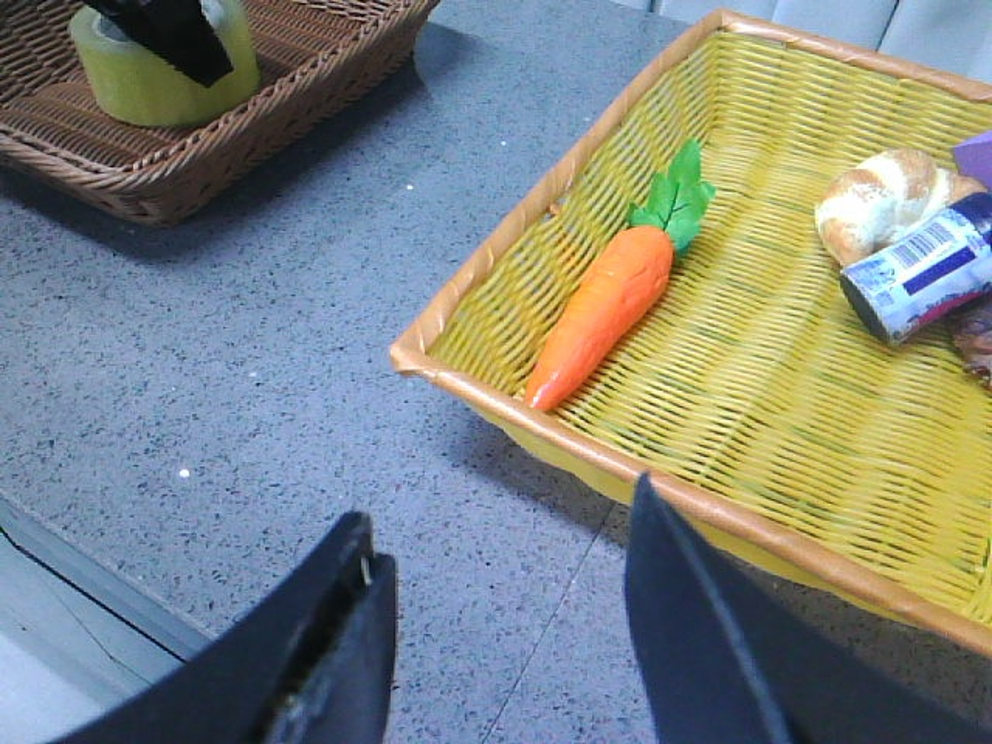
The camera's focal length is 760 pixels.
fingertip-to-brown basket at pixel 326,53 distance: 44.4cm.
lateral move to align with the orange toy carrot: 6.4cm to the right.
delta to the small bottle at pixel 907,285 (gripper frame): 20.2cm to the right, 3.2cm down, 27.5cm forward.
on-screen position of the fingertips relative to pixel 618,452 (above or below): Below.
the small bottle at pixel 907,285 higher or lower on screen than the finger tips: Higher.
